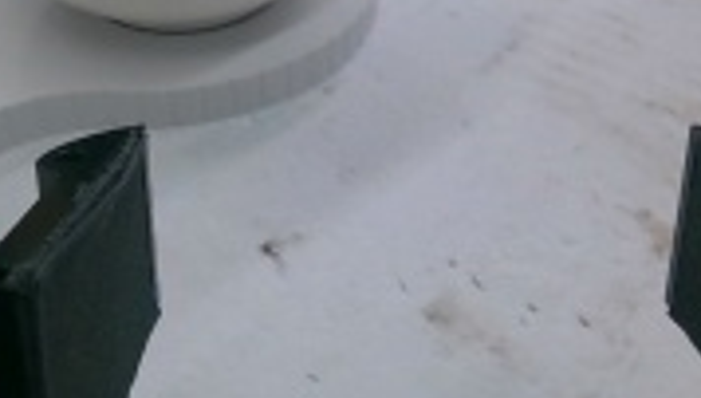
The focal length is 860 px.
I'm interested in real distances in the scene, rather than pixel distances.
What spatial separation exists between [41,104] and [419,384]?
148mm

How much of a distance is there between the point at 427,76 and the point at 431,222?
0.233 ft

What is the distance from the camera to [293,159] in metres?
0.272

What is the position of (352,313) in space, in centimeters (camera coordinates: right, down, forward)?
(0.0, 3.0, 23.0)

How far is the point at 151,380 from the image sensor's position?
0.213 metres

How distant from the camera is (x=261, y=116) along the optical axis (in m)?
0.286

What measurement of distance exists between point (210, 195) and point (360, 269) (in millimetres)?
53

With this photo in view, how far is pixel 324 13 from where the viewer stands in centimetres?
30.8

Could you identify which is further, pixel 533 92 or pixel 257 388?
pixel 533 92

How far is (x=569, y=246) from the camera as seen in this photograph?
0.252 metres

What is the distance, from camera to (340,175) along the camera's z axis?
267 mm

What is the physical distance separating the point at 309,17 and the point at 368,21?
2.6 centimetres

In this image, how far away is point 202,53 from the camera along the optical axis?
0.941ft

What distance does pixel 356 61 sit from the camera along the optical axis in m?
0.310

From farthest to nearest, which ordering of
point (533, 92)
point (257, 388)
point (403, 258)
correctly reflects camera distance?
1. point (533, 92)
2. point (403, 258)
3. point (257, 388)

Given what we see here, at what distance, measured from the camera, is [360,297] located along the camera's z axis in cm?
23.5

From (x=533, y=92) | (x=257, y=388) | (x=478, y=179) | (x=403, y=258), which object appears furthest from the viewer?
(x=533, y=92)

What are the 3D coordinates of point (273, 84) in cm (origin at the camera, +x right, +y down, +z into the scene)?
(-2.6, -3.8, 28.7)

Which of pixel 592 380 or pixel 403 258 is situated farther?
pixel 403 258

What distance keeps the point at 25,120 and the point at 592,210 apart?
0.179 meters

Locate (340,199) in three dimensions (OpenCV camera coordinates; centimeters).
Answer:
(-0.3, 0.0, 26.0)

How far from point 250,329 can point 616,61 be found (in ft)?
0.582

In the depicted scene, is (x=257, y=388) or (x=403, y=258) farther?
(x=403, y=258)
